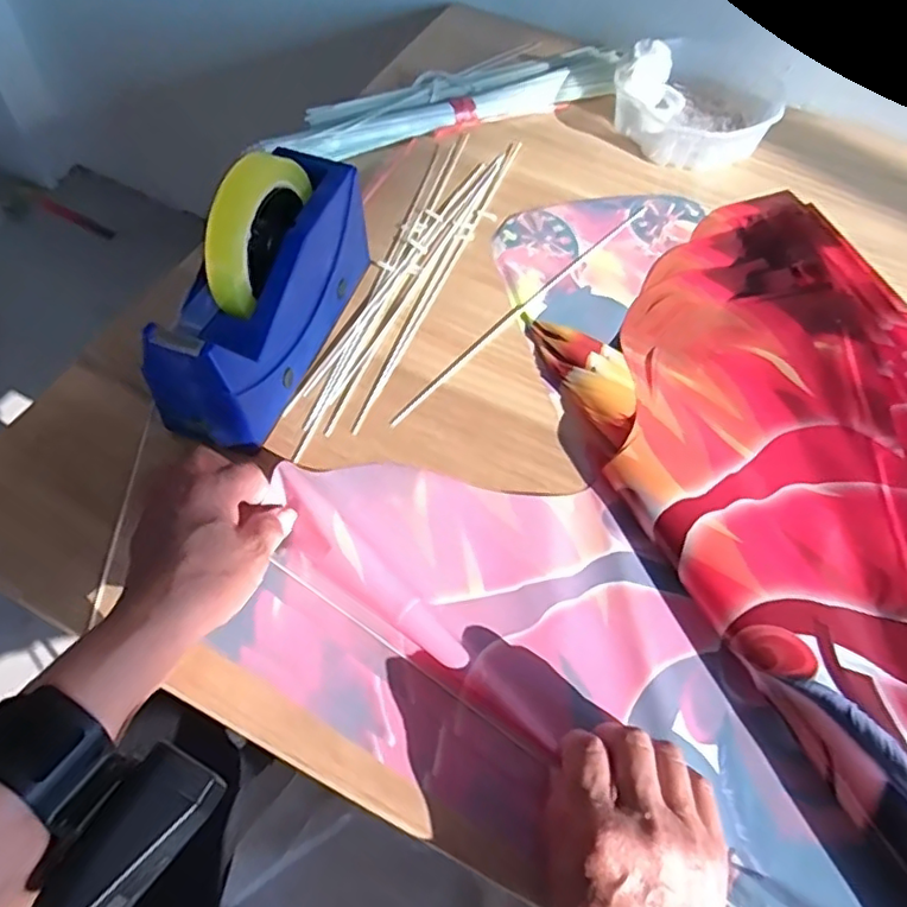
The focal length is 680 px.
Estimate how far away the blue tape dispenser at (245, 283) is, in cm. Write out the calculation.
Opposite edges: (328, 160), (185, 436)
Actual size ≈ 21.0 cm
Size in the image = sqrt((328 - 185)^2 + (436 - 160)^2) = 311 px
Distance from the camera = focal length * actual size / size in the image = 680 * 21.0 / 311 = 45.9 cm
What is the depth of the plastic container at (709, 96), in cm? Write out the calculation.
Opposite edges: (614, 105), (786, 105)
Actual size ≈ 16.7 cm
Size in the image = 786 - 614 = 172 px
Distance from the camera = focal length * actual size / size in the image = 680 * 16.7 / 172 = 66.0 cm
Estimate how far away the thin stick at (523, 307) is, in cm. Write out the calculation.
Opposite edges: (390, 422), (644, 204)
Actual size ≈ 27.2 cm
Size in the image = sqrt((644 - 390)^2 + (422 - 204)^2) = 335 px
Distance from the camera = focal length * actual size / size in the image = 680 * 27.2 / 335 = 55.2 cm
